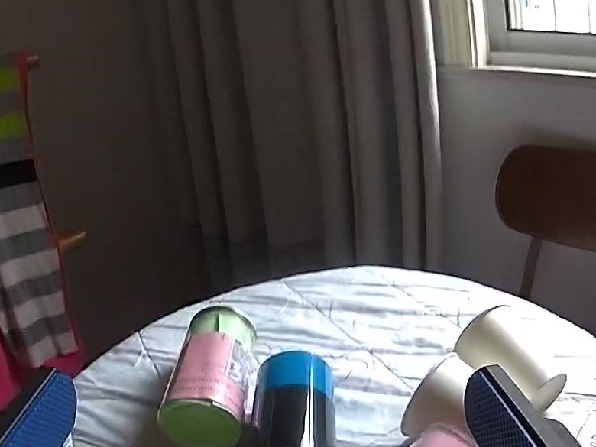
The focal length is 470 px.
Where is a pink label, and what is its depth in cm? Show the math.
Position in the image: (211, 370)
Edges: (177, 362), (248, 379)
Size in pixels = √((248 − 177)² + (379 − 362)²) = 73 px
True size ≈ 5.9 cm
Depth = focal length × true size ÷ size in pixels = 470 × 5.9 ÷ 73 = 38.0 cm
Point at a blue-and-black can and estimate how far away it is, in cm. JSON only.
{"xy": [292, 419], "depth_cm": 30.2}
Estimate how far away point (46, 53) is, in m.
1.190
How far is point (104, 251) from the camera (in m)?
1.395
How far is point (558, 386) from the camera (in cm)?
31.1
